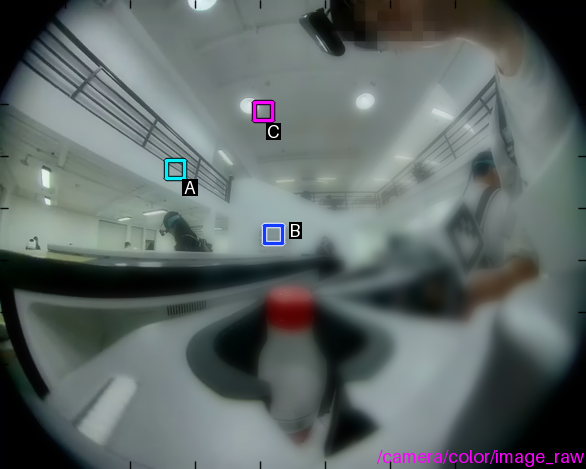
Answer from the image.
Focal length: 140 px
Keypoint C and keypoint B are 4.21 meters apart.
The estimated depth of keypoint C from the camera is 3.79 meters.
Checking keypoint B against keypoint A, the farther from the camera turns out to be keypoint B.
